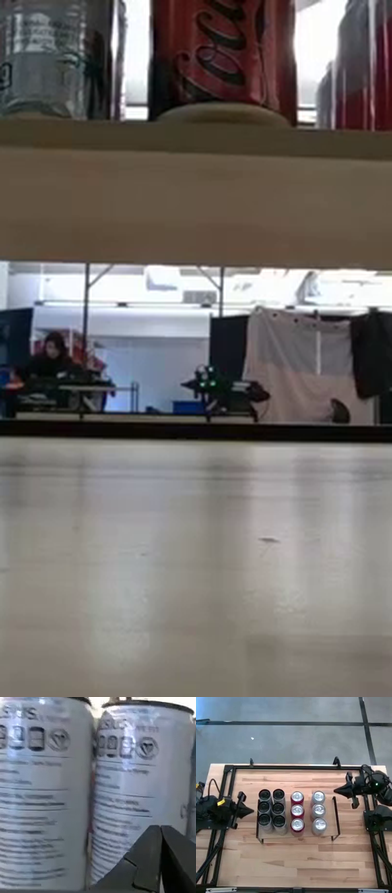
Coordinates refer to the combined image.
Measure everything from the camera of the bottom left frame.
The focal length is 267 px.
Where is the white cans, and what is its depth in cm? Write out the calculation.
Position in the image: (136, 790)
Edges: (95, 789), (189, 794)
Size in pixels = sqrt((189 - 95)^2 + (794 - 789)^2) = 94 px
Physical size: about 5.4 cm
Distance = focal length * physical size / size in pixels = 267 * 5.4 / 94 = 15.3 cm
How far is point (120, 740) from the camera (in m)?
0.14
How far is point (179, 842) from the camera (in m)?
0.09
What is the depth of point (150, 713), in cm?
13.8
